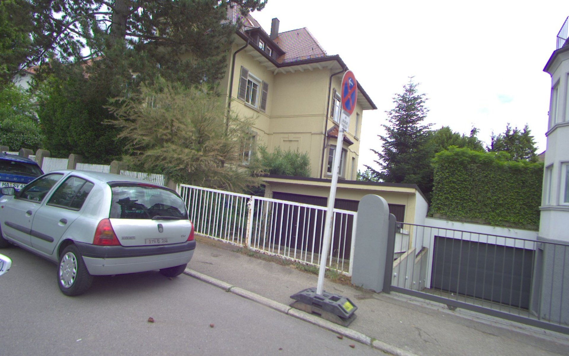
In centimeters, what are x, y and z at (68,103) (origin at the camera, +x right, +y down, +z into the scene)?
(-778, -283, 1045)

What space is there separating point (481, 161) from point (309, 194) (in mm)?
8520

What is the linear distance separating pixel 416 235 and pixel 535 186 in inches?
255

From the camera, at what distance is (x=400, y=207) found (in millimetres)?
10177

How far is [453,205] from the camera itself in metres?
13.8

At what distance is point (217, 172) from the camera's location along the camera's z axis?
29.6 feet

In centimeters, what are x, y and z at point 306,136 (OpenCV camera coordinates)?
(127, -283, 1749)

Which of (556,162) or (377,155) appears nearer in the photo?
(556,162)

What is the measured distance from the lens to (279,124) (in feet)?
60.7

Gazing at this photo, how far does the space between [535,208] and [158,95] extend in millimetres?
15194

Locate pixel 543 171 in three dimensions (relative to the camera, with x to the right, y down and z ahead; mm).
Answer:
(10876, -575, 12348)

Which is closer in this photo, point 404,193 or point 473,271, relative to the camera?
point 404,193

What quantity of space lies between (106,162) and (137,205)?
27.3 feet

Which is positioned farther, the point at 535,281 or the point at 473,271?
the point at 473,271

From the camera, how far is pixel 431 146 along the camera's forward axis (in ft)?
57.8

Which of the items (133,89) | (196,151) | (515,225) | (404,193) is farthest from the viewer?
(515,225)

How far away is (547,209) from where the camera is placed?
10597mm

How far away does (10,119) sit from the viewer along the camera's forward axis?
16573mm

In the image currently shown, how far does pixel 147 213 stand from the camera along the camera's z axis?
4.14 meters

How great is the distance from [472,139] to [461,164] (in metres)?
7.84

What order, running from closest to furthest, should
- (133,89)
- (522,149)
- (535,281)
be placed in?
1. (133,89)
2. (535,281)
3. (522,149)

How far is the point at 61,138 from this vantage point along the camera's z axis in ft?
35.9

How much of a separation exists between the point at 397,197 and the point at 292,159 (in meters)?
6.20
